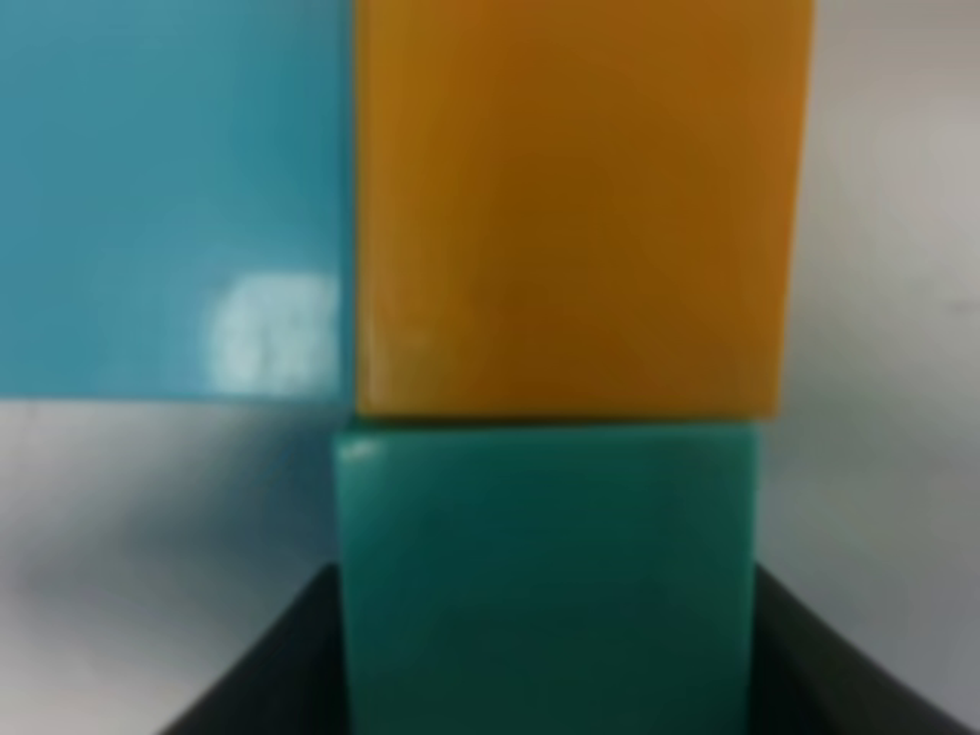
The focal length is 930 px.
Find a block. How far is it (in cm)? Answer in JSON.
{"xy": [545, 581], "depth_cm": 9.2}
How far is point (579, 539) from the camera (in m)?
0.091
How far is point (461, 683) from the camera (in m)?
0.094
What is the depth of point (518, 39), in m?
0.086
